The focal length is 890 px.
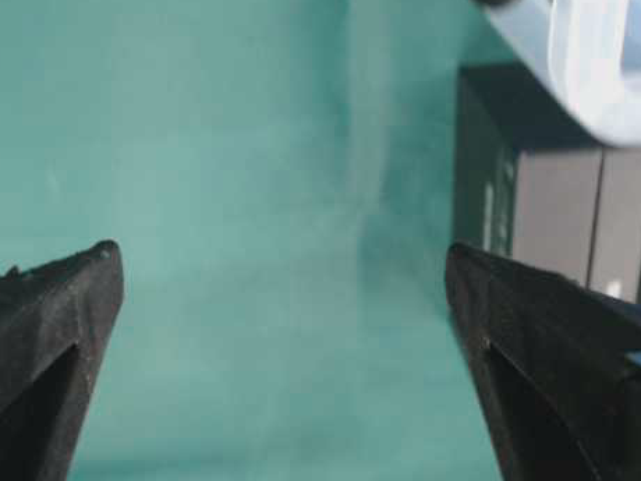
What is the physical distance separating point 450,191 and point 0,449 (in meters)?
0.32

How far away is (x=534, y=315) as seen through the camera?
130 mm

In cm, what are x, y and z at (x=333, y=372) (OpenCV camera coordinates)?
(0.7, 7.0, 47.2)

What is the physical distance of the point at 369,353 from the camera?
46.9 cm

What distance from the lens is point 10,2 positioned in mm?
347

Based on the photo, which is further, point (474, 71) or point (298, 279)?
point (298, 279)

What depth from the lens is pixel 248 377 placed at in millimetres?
465

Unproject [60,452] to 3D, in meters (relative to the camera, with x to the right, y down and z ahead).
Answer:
(-0.042, 0.034, 0.141)

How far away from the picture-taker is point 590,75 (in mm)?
225

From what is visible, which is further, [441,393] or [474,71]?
[441,393]

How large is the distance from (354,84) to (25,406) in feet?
0.90

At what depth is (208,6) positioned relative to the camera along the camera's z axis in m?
0.36

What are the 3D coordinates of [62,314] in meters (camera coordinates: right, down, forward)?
(-0.040, 0.012, 0.137)

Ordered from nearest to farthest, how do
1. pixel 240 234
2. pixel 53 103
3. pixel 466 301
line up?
pixel 466 301
pixel 53 103
pixel 240 234

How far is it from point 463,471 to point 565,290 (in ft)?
1.35

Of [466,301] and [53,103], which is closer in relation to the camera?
[466,301]

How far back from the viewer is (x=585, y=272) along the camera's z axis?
35.1 centimetres

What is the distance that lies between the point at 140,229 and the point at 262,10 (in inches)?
4.61

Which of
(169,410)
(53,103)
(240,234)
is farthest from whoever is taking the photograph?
(169,410)

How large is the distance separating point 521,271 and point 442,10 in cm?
25.3

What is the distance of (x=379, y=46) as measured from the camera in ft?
1.25

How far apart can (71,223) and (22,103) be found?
61 mm

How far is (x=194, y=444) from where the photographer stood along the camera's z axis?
484 mm
